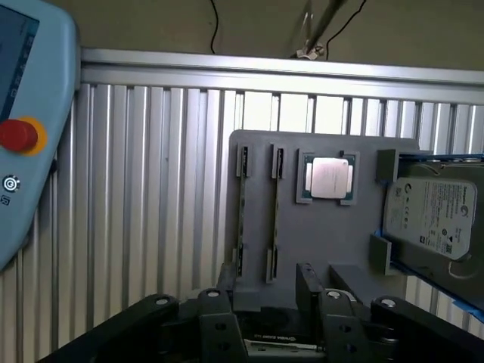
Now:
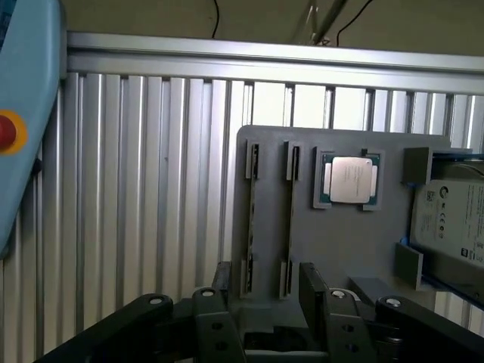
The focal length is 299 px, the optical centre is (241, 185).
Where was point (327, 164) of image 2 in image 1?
[308, 164]
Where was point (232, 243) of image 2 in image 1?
[225, 234]
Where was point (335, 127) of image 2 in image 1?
[316, 131]
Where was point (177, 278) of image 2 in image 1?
[176, 265]
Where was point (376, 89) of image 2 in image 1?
[353, 97]
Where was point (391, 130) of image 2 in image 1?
[366, 133]
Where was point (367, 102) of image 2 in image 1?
[345, 109]
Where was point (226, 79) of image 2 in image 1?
[220, 89]
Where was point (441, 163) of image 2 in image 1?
[406, 163]
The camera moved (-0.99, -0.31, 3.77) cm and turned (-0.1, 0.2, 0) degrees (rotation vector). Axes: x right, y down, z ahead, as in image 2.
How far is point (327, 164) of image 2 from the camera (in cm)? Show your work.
Match in image 1: (308, 164)
Lens distortion: small
Without the rotation = (308, 164) rotated by (0.1, -0.2, 0) degrees = (307, 163)
Shift in x = 307 - 327 = -20 px
Pixels from centre = 307 - 241 = 66 px
Depth = (focal length * move right - pixels from centre * move ahead) / shift = (299 * (-0.99) - 66 * 3.77) / (-20) = (-296.01 - 248.82) / (-20) = -544.83 / (-20) = 27.2 cm
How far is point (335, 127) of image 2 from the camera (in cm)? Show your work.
Match in image 1: (316, 131)
Lens distortion: small
Without the rotation = (316, 131) rotated by (0.1, -0.2, 0) degrees = (315, 131)
Shift in x = 315 - 335 = -20 px
Pixels from centre = 315 - 241 = 74 px
Depth = (focal length * move right - pixels from centre * move ahead) / shift = (299 * (-0.99) - 74 * 3.77) / (-20) = (-296.01 - 278.98) / (-20) = -574.99 / (-20) = 28.7 cm
